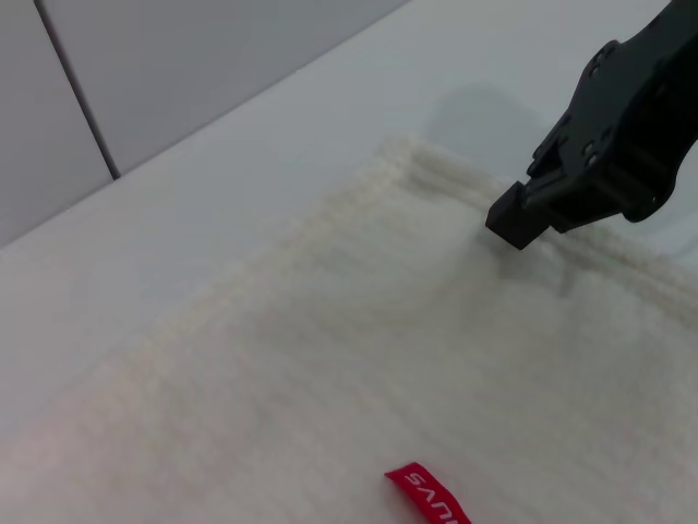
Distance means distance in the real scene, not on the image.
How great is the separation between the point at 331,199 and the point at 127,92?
121 mm

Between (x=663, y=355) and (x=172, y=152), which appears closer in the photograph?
(x=663, y=355)

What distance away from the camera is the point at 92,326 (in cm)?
29.8

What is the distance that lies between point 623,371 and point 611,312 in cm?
2.8

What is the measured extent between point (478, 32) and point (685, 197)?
0.186 metres

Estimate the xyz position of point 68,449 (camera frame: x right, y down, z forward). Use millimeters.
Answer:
(-104, 70, 256)

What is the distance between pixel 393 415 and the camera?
0.249m

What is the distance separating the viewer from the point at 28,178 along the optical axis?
1.092 feet

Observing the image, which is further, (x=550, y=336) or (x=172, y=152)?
(x=172, y=152)

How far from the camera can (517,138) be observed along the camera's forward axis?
354 mm

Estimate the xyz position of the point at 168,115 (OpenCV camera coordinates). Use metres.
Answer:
(-0.097, -0.084, 0.373)

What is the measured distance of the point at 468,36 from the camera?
432mm

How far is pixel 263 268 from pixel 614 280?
0.505 feet

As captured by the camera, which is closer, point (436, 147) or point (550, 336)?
point (550, 336)

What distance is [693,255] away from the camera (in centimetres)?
28.7

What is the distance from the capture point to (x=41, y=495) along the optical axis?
0.245 meters

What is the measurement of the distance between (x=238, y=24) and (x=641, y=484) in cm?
30.4

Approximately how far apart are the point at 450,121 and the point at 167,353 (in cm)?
20.0

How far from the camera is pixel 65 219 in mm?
351

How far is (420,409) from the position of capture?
0.818ft

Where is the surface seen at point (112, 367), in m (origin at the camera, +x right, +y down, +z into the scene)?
(-0.096, 0.043, 0.280)
